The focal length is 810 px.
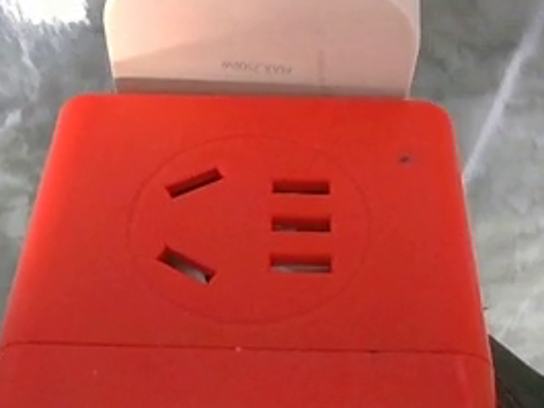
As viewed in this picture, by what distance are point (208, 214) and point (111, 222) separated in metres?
0.01

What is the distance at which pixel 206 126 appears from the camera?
118 mm

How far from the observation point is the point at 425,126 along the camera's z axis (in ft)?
0.39

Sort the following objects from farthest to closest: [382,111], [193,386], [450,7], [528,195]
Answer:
1. [528,195]
2. [450,7]
3. [382,111]
4. [193,386]

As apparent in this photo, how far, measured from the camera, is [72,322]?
9.9 centimetres

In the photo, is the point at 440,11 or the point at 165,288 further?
the point at 440,11

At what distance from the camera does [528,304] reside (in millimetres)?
241

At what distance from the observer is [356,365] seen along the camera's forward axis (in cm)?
9.6

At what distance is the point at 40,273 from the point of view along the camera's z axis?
10.3 cm

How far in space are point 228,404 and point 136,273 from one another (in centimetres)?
2.2

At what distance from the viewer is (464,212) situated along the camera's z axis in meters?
0.11

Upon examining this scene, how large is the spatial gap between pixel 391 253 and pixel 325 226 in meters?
0.01

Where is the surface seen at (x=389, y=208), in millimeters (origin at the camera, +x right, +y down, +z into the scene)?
(16, 1, 110)

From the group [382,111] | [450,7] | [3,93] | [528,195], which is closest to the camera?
[382,111]

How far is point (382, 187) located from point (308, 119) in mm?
16

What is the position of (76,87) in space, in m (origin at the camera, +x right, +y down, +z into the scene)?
(-0.056, -0.034, 0.235)

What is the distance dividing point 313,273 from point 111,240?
0.03 metres

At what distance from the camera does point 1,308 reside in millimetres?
305

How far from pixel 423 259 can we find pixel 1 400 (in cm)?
5.5

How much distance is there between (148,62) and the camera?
12.3 centimetres

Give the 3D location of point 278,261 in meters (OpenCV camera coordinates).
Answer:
(0.001, 0.008, 0.106)

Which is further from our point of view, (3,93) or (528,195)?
(3,93)

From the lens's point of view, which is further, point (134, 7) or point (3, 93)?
point (3, 93)
